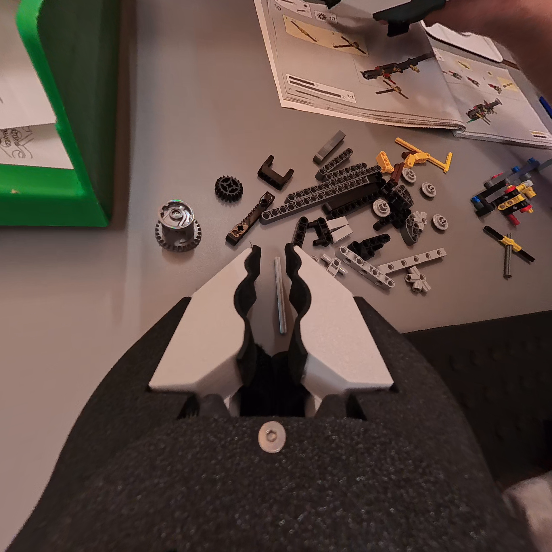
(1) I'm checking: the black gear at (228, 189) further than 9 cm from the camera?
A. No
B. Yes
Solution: B.
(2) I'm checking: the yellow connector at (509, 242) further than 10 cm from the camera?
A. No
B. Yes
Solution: B.
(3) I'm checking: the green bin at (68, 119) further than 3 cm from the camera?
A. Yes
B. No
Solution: A.
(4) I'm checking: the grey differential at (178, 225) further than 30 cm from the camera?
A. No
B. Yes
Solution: A.
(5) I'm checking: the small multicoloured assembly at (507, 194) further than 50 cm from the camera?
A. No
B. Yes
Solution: A.
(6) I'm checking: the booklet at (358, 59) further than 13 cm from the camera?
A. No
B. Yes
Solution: B.
